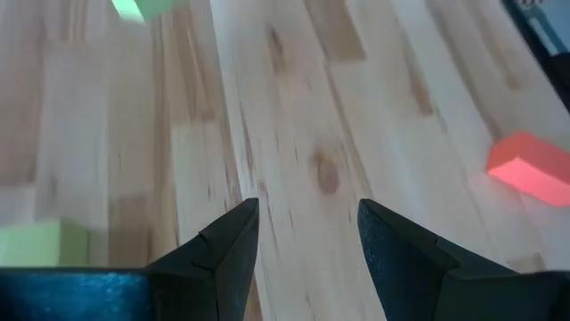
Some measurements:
- Was the camera aimed too far right to have the green block at pixel 48,244 centred?
= yes
- In a left-right flipped copy of this picture, which side would the green block at pixel 48,244 be on relative to the red block at pixel 529,163, right or left?
= right
- Which side, right or left, should the arm veer to avoid clipping the red block at pixel 529,163?
= left
